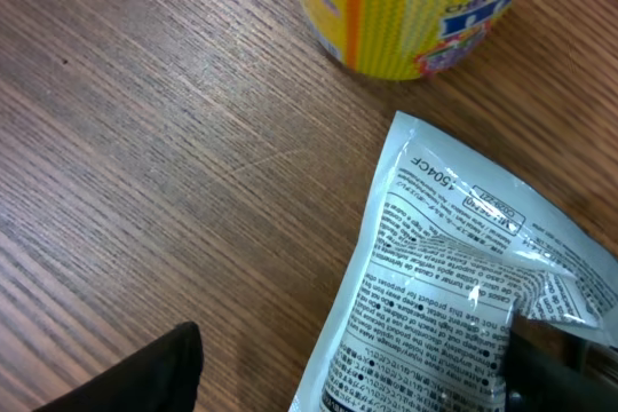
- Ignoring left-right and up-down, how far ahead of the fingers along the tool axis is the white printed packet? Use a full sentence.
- The remaining forward travel before the fingers are even with the white printed packet is 0.3 in.
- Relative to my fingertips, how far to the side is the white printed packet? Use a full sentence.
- With respect to the gripper tips, the lateral displacement of the white printed packet is 1.3 in to the right.
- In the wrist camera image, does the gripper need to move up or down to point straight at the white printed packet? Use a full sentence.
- Per the wrist feed, pointing the jaws at the white printed packet needs a move up.
